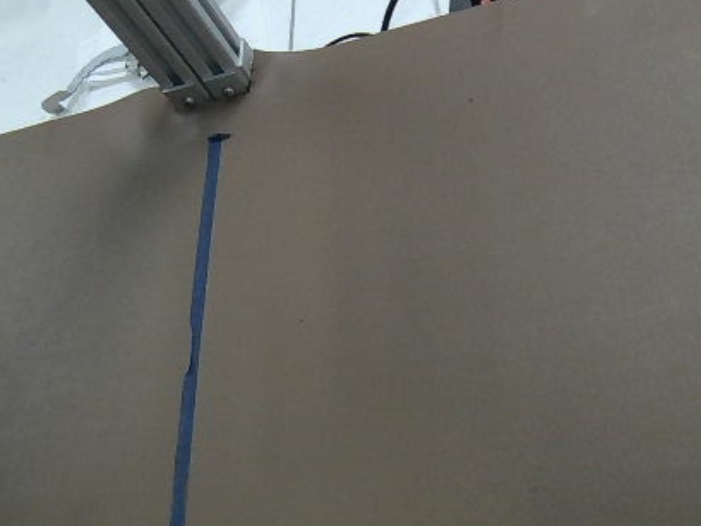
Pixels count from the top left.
### Please tell me the depth of point x=599, y=182 as seen from the camera. A rough figure will do.
45 centimeters.

### Is point x=302, y=155 further away from the camera than point x=665, y=79? Yes or no?
Yes.

### Let me know whether point x=86, y=77 is farther from the camera than 40 centimeters. Yes or no?
Yes.

### what is distance of point x=593, y=206 to the camera
A rough figure will do.
44 centimeters.

### So how far away from us is point x=187, y=29 in this picture? A rough figure will do.
53 centimeters.

### Depth reading at point x=221, y=184? A rough figure will do.
55 centimeters.

